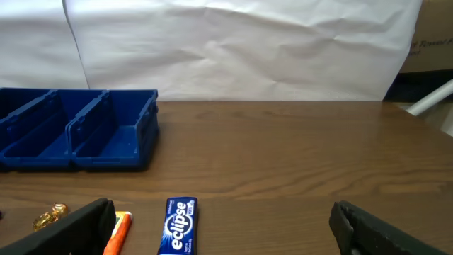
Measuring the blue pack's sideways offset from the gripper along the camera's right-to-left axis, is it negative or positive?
Positive

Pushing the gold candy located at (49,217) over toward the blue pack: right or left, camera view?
Right

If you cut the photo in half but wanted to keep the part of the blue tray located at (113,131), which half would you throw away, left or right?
Right

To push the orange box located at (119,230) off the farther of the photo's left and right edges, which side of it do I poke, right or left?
Left

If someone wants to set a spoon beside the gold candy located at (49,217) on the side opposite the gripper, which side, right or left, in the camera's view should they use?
Left

